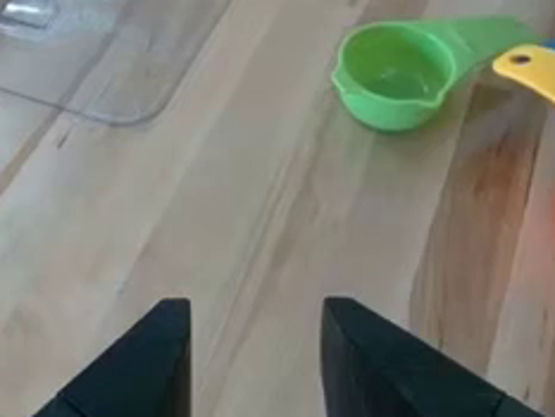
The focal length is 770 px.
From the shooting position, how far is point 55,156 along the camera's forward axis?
43.1cm

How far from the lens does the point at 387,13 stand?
517mm

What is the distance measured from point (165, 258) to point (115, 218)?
0.038 m

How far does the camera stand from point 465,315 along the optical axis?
1.268ft

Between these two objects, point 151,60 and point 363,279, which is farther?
point 151,60

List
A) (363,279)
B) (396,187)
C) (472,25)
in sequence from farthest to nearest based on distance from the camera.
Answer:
(472,25), (396,187), (363,279)

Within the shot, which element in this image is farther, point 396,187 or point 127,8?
point 127,8

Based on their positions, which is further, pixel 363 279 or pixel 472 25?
pixel 472 25

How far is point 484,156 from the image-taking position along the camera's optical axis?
0.447 m

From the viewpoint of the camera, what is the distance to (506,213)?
0.425 meters

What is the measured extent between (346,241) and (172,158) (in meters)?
0.109

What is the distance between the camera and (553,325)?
1.268 ft

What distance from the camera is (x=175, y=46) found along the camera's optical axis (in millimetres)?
489

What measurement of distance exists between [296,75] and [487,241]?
15.3 cm

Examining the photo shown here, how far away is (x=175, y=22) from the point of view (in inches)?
19.75

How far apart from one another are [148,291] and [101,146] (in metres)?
0.102

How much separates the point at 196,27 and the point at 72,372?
0.812 ft

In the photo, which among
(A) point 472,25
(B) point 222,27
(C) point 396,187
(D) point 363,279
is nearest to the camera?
(D) point 363,279

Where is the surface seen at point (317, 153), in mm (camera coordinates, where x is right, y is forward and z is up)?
(21, 443, 31)

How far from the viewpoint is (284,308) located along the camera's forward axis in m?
0.383

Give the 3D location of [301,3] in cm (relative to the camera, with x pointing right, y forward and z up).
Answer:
(1.4, 51.9, 13.7)

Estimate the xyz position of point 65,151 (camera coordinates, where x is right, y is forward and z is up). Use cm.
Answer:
(-12.3, 43.4, 3.3)
